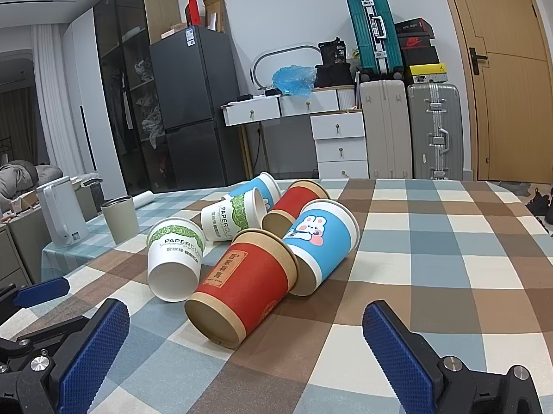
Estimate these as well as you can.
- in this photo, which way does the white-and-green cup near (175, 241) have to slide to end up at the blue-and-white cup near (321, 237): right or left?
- Right
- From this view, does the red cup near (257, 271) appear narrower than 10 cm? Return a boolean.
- True
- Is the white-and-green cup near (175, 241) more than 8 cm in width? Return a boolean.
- False
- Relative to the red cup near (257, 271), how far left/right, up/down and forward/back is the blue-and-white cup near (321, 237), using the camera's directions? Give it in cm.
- Right: 6.2 cm; up: 2.5 cm; forward: 3.7 cm
